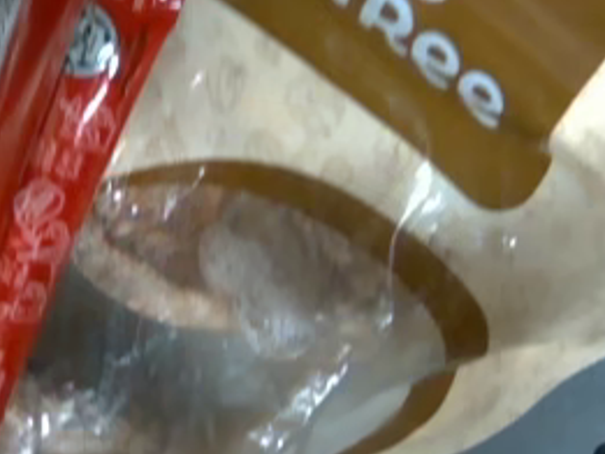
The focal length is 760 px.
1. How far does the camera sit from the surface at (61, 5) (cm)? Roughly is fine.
I'd estimate 9 centimetres.
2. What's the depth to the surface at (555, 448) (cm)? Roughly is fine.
Somewhere near 15 centimetres.
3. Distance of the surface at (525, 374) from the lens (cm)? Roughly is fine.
Somewhere near 13 centimetres.
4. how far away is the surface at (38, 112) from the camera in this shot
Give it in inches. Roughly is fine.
That's 4 inches.
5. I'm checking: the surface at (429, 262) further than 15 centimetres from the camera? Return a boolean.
false
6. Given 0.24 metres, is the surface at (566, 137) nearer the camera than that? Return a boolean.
true
